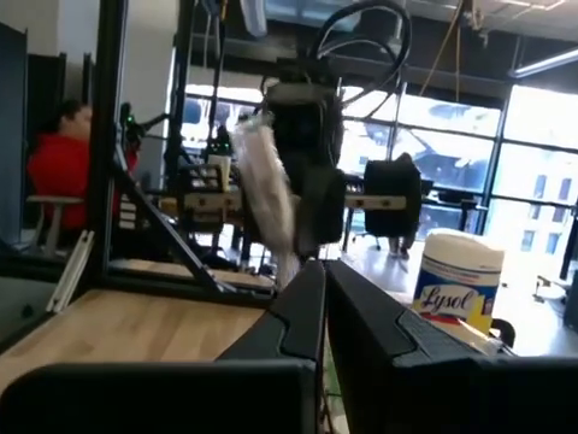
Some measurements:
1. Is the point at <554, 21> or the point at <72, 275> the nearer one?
point at <72, 275>
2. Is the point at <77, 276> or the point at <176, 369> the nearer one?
point at <176, 369>
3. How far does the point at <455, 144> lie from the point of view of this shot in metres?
4.58
